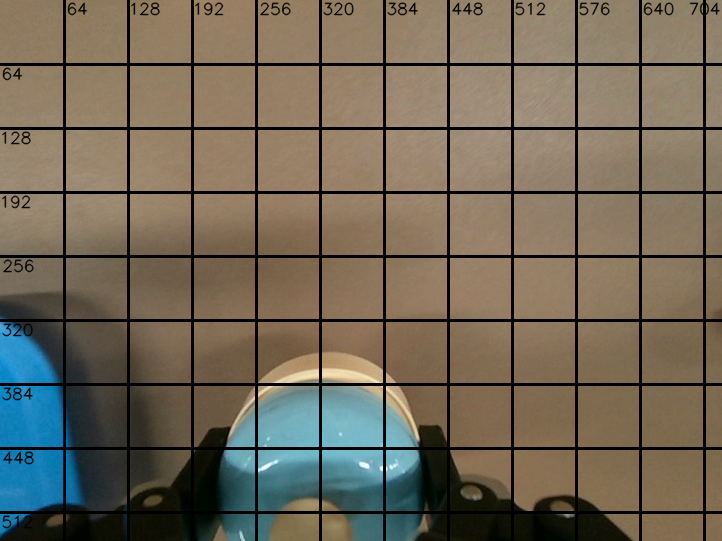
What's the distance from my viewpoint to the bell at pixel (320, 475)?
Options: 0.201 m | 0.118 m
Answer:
0.118 m
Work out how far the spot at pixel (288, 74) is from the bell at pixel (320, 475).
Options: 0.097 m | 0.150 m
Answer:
0.150 m
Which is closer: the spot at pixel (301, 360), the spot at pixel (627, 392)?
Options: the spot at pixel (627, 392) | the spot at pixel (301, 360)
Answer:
the spot at pixel (301, 360)
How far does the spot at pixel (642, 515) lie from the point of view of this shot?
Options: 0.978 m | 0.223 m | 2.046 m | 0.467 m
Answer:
0.223 m
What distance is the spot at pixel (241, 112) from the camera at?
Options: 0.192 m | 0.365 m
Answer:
0.192 m
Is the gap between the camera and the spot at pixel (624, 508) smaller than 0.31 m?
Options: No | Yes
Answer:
Yes
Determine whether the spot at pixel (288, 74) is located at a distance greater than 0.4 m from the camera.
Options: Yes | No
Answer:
No
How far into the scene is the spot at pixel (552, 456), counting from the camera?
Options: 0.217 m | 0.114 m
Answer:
0.217 m
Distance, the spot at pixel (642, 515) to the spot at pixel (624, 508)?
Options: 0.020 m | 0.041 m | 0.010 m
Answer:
0.010 m
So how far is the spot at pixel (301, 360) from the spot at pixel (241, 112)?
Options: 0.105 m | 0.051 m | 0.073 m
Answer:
0.105 m
